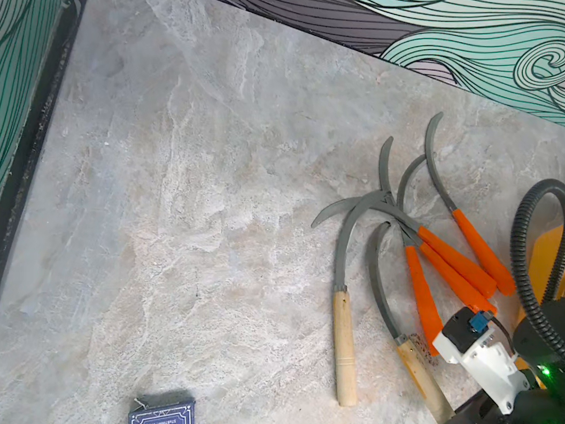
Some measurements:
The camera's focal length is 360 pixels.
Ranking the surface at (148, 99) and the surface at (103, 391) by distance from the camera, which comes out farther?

The surface at (148, 99).

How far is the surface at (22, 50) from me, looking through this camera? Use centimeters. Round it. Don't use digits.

Forty-seven centimetres.

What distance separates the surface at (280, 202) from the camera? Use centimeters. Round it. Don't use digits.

Forty-eight centimetres.

